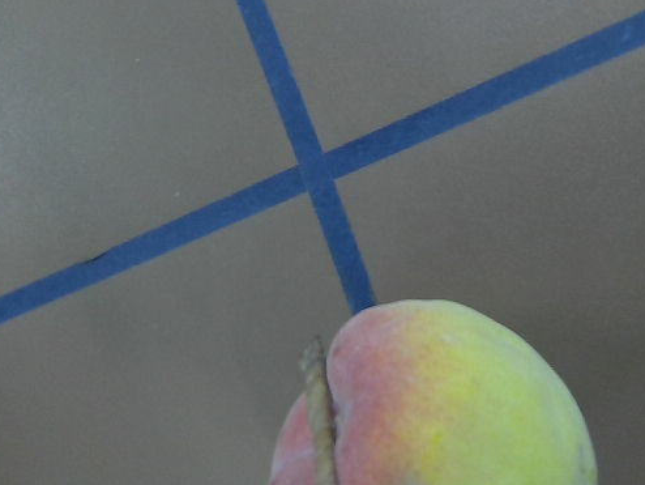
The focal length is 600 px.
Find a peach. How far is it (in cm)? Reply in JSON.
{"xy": [448, 403], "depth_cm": 12.9}
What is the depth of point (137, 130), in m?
0.230
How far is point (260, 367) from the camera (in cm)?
21.1
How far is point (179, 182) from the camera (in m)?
0.224
